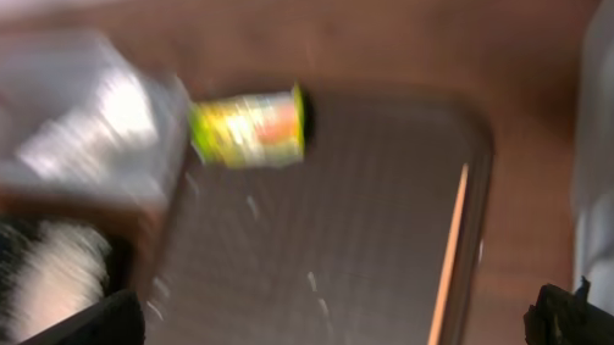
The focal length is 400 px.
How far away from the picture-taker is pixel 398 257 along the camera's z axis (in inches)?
12.52

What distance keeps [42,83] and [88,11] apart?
12.1 cm

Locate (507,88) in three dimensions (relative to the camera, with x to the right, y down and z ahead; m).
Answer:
(0.166, -0.070, 0.319)

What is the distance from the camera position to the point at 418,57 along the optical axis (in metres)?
0.357

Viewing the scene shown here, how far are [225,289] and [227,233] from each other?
2.08 inches

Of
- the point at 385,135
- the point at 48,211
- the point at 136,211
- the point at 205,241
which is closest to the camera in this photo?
the point at 385,135

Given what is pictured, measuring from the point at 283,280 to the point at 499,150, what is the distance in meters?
0.214

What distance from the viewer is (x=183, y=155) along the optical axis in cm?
43.3

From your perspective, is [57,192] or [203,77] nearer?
[203,77]

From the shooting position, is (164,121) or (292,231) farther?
(164,121)

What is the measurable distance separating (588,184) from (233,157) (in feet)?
1.019

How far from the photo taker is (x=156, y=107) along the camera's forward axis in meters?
0.451

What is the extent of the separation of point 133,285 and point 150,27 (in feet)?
1.053

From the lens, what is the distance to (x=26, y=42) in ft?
2.046

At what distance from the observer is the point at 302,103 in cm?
38.8

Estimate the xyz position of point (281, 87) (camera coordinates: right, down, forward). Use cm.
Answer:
(-2.6, -8.7, 41.0)

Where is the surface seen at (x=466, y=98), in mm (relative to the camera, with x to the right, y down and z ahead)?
(136, -63, 330)

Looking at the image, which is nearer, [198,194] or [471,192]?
[471,192]

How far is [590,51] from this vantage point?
0.982 feet

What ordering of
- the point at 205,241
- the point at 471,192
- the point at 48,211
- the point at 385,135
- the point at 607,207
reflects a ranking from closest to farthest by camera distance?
1. the point at 607,207
2. the point at 471,192
3. the point at 385,135
4. the point at 205,241
5. the point at 48,211

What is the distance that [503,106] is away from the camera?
31.6cm

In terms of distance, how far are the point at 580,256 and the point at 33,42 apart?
0.742 meters

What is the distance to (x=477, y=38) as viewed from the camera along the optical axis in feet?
1.112
